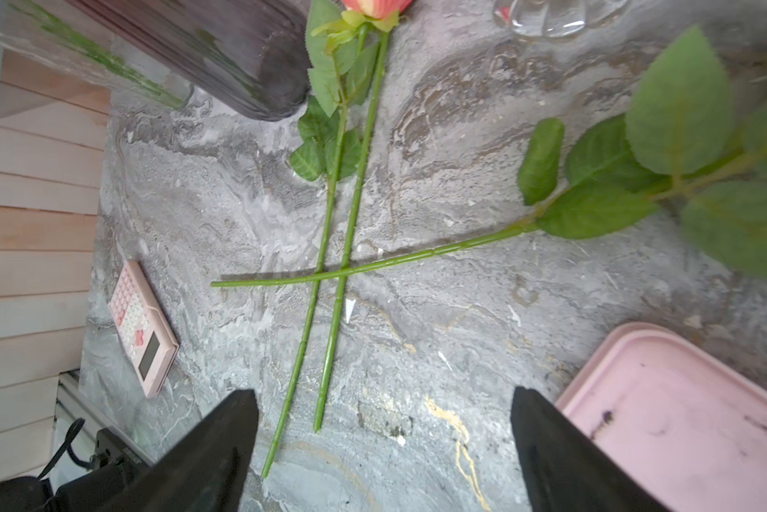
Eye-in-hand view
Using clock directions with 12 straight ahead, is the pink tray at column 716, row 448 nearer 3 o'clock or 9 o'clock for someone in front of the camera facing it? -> 9 o'clock
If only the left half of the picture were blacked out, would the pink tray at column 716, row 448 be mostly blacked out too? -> no
